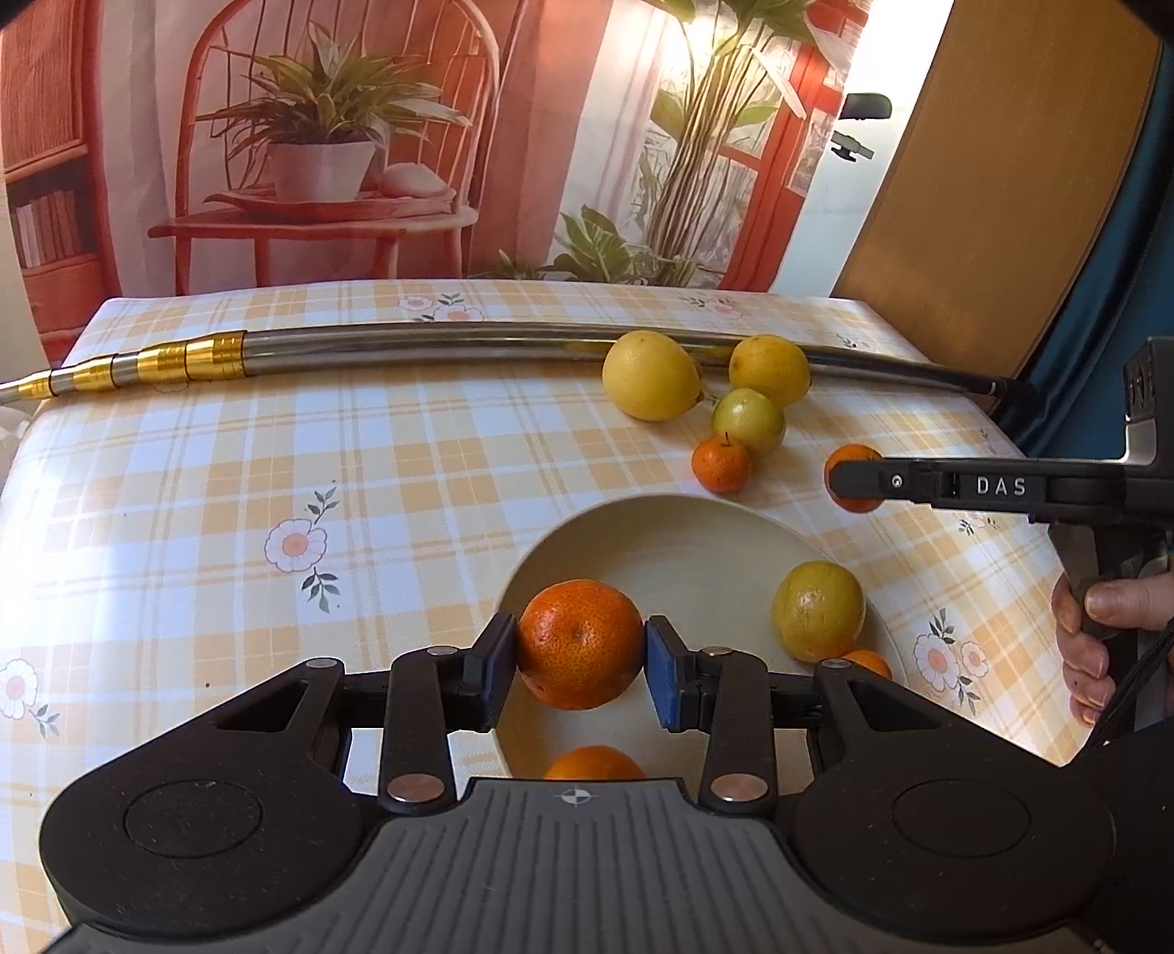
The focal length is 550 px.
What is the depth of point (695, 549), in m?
0.274
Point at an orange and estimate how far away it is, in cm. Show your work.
Location: (580, 634)
Edge pixels: (580, 579), (580, 709)
Apparent size = 709 - 579 = 130 px
Real size ~ 3.5 cm
Distance from the camera = focal length * real size / apparent size = 550 * 3.5 / 130 = 14.8 cm
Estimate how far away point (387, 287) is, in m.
0.418
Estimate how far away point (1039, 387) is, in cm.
59.8
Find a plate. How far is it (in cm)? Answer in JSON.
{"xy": [703, 561], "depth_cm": 27.4}
